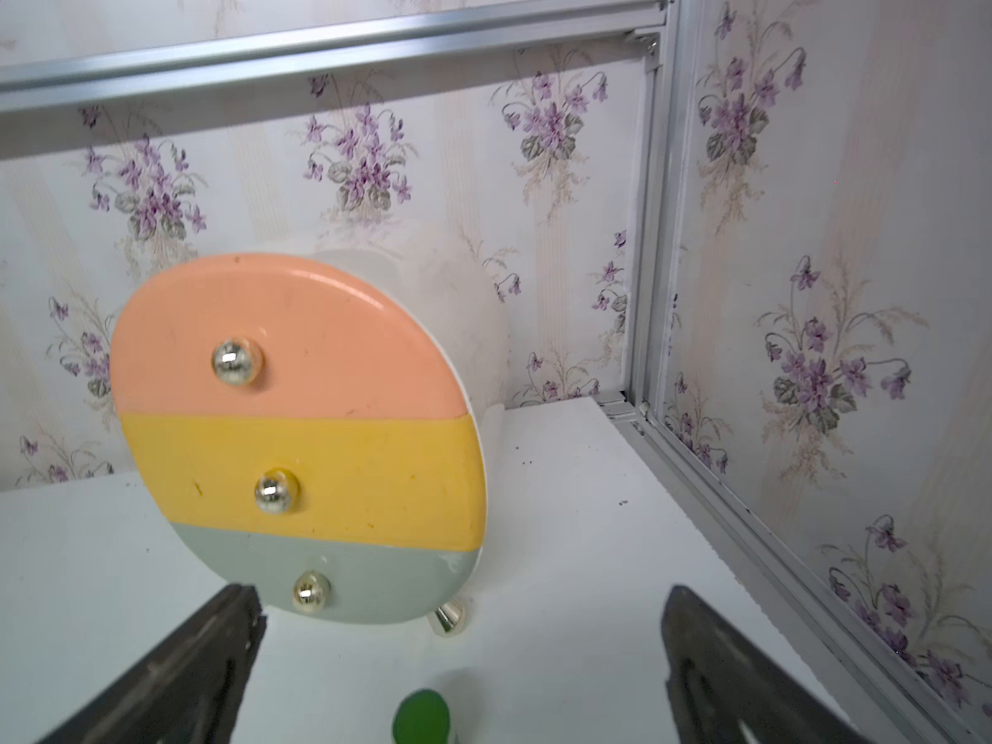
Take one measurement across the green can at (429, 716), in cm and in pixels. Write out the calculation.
Physical size ≈ 3.0 cm
Endpoints: (394, 716), (450, 716)
Size in the image = 450 - 394 = 56 px
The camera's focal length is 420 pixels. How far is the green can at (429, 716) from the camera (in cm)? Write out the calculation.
Distance from the camera = focal length * physical size / size in the image = 420 * 3.0 / 56 = 22.5 cm
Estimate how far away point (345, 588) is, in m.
0.271
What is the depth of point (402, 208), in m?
0.481
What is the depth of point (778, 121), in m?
0.338
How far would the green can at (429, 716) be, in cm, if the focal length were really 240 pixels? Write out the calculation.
Distance from the camera = focal length * physical size / size in the image = 240 * 3.0 / 56 = 12.9 cm
